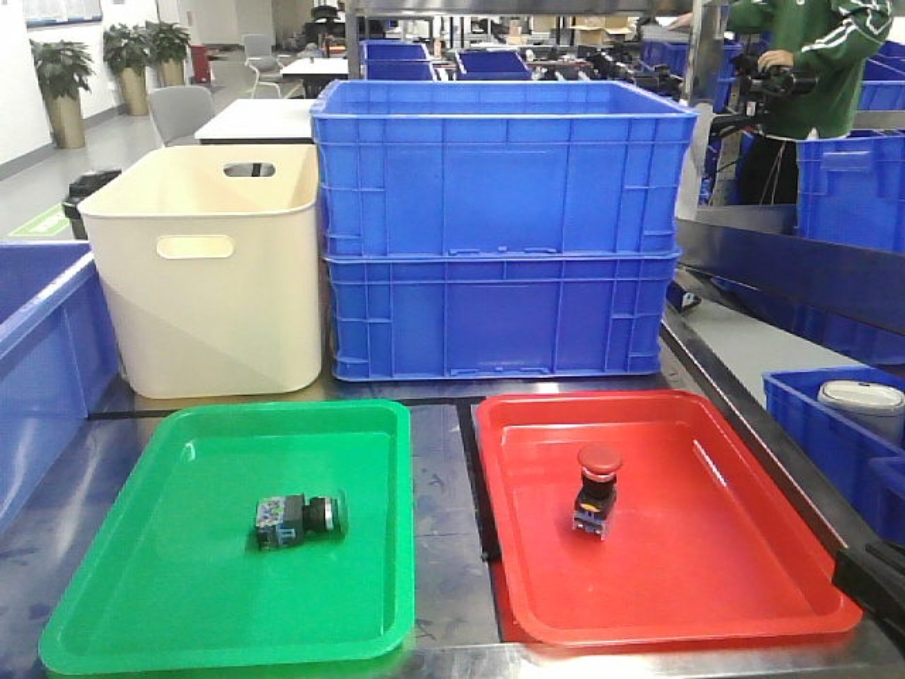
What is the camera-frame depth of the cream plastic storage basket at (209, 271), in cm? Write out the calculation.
Opposite edges: (98, 273), (320, 269)
True size ~ 24.1 cm
Size in pixels = sqrt((320 - 98)**2 + (273 - 269)**2) = 222 px
Focal length ~ 700 px
Depth = focal length * true size / size in pixels = 700 * 24.1 / 222 = 76.0 cm
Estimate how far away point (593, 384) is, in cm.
87.5
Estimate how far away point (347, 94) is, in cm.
101.1
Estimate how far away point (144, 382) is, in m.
0.822
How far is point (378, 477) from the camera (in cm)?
70.1
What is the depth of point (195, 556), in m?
0.606
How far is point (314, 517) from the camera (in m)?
0.611
